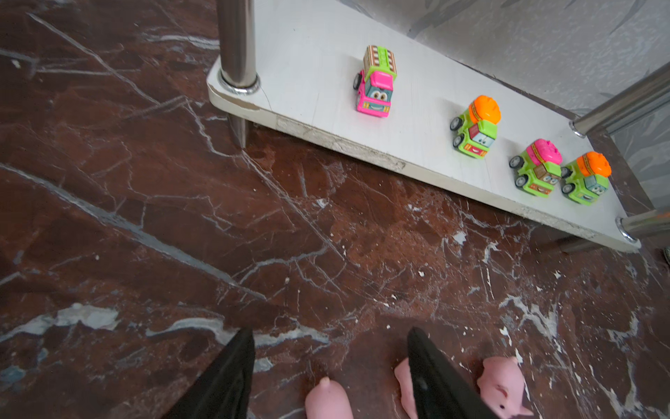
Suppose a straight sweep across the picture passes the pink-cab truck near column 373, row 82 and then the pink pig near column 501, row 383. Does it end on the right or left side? right
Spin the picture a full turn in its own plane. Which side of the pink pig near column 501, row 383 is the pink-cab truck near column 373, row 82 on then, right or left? left
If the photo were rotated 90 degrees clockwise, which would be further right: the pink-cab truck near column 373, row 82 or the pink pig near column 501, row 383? the pink-cab truck
